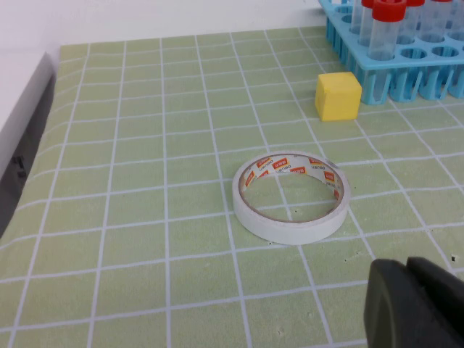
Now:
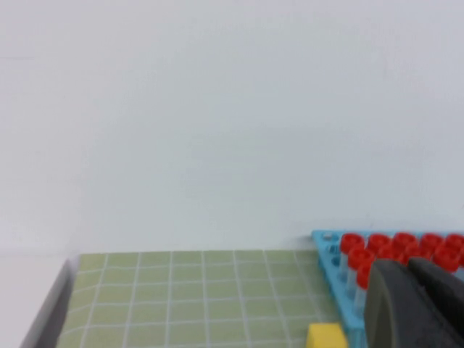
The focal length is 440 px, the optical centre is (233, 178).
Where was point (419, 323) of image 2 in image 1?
on the gripper
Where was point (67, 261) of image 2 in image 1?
[46, 54]
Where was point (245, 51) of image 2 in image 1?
out of view
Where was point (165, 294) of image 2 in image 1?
[158, 73]
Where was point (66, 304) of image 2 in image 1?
[53, 98]
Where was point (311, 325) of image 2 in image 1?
[320, 75]
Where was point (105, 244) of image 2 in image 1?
[85, 33]
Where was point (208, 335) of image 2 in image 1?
[208, 102]
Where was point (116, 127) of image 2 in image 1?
out of view
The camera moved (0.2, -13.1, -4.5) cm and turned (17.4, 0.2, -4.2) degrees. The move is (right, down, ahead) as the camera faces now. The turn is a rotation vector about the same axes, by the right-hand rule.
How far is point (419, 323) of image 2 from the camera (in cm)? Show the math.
Same point in image 1: it moves with the camera, so can't triangulate
Estimated depth ≈ 8.2 cm
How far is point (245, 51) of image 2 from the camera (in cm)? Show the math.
Same point in image 1: out of view, so can't triangulate
Estimated depth ≈ 60.0 cm
